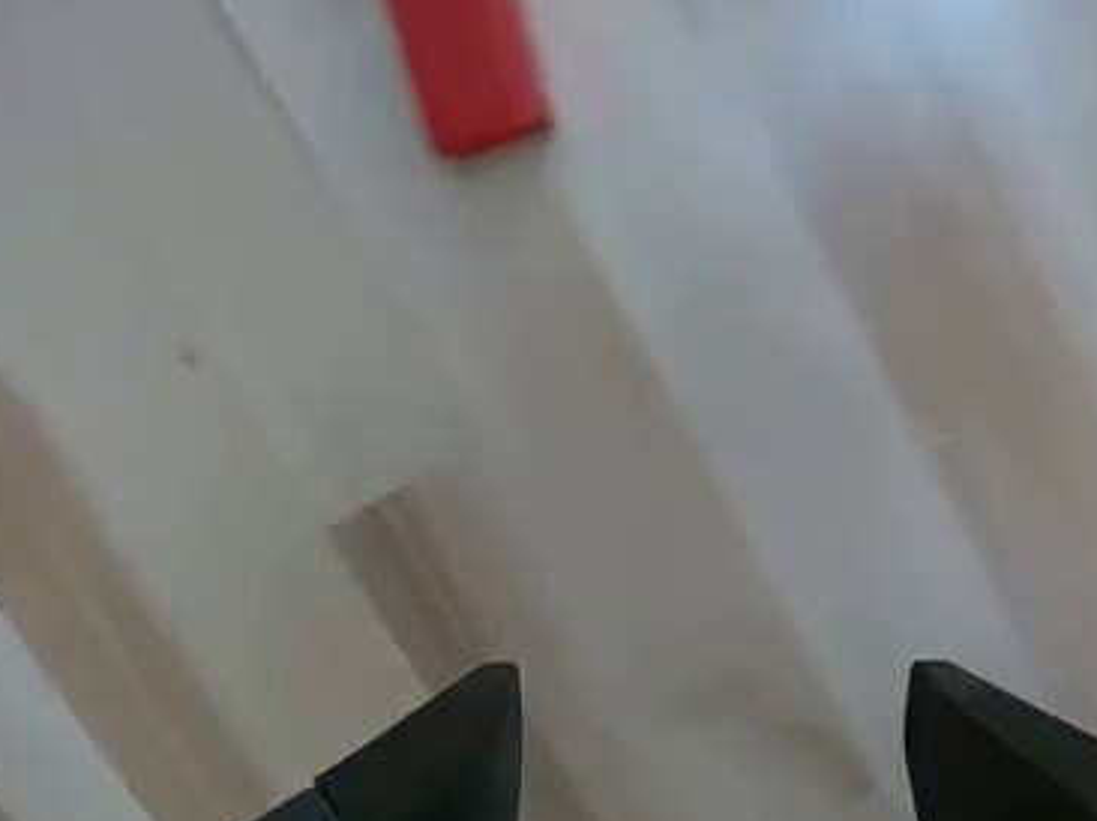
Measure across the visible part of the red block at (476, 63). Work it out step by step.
True size ≈ 2.5 cm
Edges: (412, 83), (535, 45)
Size in pixels = √((535 − 412)² + (83 − 45)²) = 129 px
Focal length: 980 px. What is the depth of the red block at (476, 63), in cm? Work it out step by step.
Distance = focal length × true size ÷ size in pixels = 980 × 2.5 ÷ 129 = 19.0 cm
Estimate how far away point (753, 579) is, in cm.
22.2
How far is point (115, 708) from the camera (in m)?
0.249
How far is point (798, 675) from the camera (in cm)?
22.6
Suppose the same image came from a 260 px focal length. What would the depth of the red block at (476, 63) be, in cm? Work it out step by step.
Distance = focal length × true size ÷ size in pixels = 260 × 2.5 ÷ 129 = 5.0 cm
